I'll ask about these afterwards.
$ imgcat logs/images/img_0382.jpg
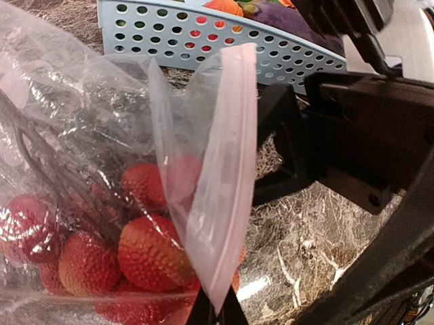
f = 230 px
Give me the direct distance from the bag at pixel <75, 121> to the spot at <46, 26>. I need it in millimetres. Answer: 133
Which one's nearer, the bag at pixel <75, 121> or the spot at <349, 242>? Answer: bag at pixel <75, 121>
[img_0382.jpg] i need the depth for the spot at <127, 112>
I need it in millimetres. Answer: 182
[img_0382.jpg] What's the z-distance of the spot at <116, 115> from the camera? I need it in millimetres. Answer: 178
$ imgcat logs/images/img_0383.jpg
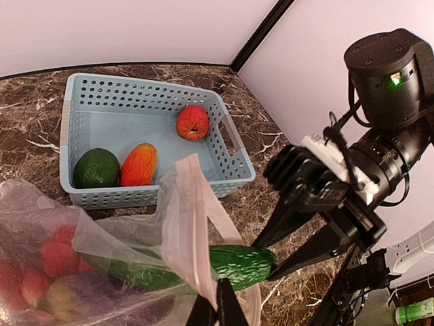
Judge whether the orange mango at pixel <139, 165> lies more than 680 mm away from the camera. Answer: no
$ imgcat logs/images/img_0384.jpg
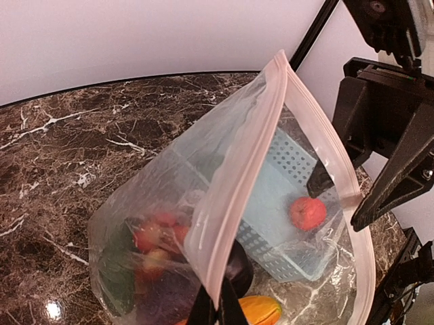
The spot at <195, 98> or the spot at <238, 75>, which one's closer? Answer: spot at <195, 98>
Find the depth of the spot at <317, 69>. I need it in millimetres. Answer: 750
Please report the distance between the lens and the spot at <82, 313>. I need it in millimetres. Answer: 237
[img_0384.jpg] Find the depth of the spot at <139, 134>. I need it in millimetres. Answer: 437
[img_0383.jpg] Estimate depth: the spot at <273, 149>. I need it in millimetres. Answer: 619
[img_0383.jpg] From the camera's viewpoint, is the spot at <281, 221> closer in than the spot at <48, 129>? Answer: yes
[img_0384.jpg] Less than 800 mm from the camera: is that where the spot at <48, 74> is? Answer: yes
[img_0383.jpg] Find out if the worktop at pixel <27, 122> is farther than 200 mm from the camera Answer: yes
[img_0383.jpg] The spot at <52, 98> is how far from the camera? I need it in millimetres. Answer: 357
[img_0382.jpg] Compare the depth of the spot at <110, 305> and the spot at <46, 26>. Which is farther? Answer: spot at <46, 26>
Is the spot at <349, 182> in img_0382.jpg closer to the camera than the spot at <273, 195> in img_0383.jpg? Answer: yes
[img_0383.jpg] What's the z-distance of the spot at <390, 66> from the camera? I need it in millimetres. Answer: 110
